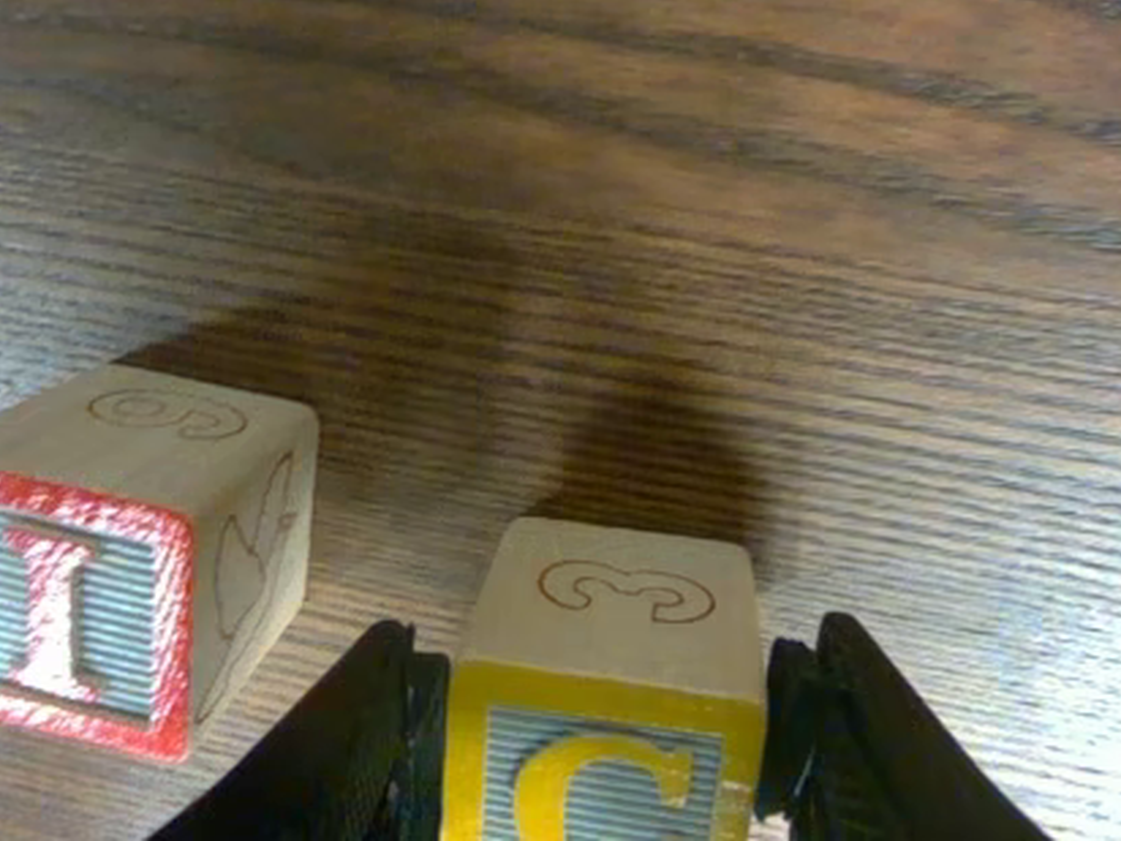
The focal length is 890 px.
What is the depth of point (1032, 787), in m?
0.11
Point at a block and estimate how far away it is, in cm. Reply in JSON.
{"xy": [112, 504], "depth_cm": 8.4}
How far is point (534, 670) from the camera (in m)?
0.08
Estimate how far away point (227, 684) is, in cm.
9.7
